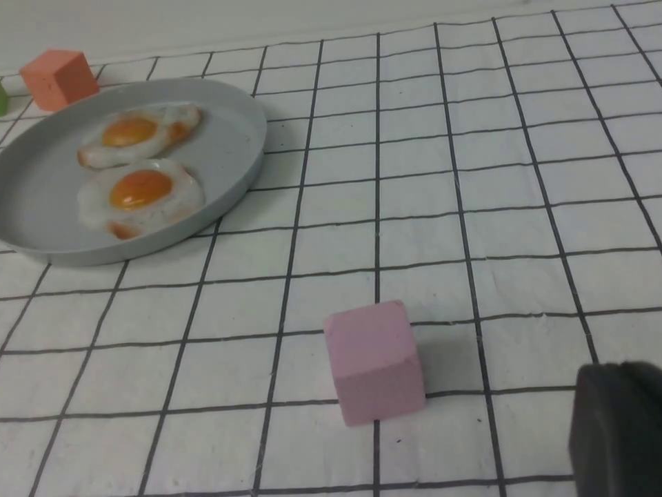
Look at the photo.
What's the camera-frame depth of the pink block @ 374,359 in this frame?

9.5 in or so.

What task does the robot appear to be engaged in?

Manipulating objects on a tabletop

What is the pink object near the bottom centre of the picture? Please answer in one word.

Block

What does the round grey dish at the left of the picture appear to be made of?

Possibly plastic or ceramic

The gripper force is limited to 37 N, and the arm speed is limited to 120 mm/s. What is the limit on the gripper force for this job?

37 N

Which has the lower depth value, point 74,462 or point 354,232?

Looks like point 74,462.

